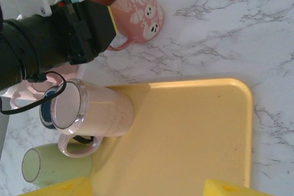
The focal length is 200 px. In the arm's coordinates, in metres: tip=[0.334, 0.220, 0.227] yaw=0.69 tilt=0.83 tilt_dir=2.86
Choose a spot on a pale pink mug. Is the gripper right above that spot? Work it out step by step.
Pale pink mug: pixel (93, 112)
Going straight down, the gripper lands at: (229, 168)
Error right in the picture ≈ -0.159 m
Error up in the picture ≈ 0.076 m
Picture right, in the arm's axes = (cos(yaw), sin(yaw)) = (cos(0.69), sin(0.69)) = (0.771, 0.637)
Picture up, in the arm's axes = (-sin(yaw), cos(yaw)) = (-0.637, 0.771)
Move = error right × picture right + error up × picture up = -0.159 × (0.771, 0.637) + 0.076 × (-0.637, 0.771) = (-0.171, -0.043) m
Target = tip + move = (0.334, 0.220) + (-0.171, -0.043) = (0.163, 0.177) m
Length of the move = √((-0.171)² + (-0.043)²) = 0.176 m
Lined up (within 0.02 m)? 0.176 ≥ 0.02, so no
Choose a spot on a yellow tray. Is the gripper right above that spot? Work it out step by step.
Yellow tray: pixel (196, 140)
Going straight down, the gripper lands at: (229, 168)
Error right in the picture ≈ -0.043 m
Error up in the picture ≈ 0.038 m
Picture right, in the arm's axes = (cos(yaw), sin(yaw)) = (cos(0.69), sin(0.69)) = (0.771, 0.637)
Picture up, in the arm's axes = (-sin(yaw), cos(yaw)) = (-0.637, 0.771)
Move = error right × picture right + error up × picture up = -0.043 × (0.771, 0.637) + 0.038 × (-0.637, 0.771) = (-0.057, 0.002) m
Target = tip + move = (0.334, 0.220) + (-0.057, 0.002) = (0.277, 0.222) m
Length of the move = √((-0.057)² + 0.002²) = 0.057 m
Lined up (within 0.02 m)? 0.057 ≥ 0.02, so no
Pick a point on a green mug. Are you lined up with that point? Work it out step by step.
Green mug: pixel (51, 165)
Going straight down, the gripper lands at: (229, 168)
Error right in the picture ≈ -0.270 m
Error up in the picture ≈ 0.000 m
Picture right, in the arm's axes = (cos(yaw), sin(yaw)) = (cos(0.69), sin(0.69)) = (0.771, 0.637)
Picture up, in the arm's axes = (-sin(yaw), cos(yaw)) = (-0.637, 0.771)
Move = error right × picture right + error up × picture up = -0.270 × (0.771, 0.637) + 0.000 × (-0.637, 0.771) = (-0.208, -0.172) m
Target = tip + move = (0.334, 0.220) + (-0.208, -0.172) = (0.126, 0.048) m
Length of the move = √((-0.208)² + (-0.172)²) = 0.270 m
Lined up (within 0.02 m)? 0.270 ≥ 0.02, so no
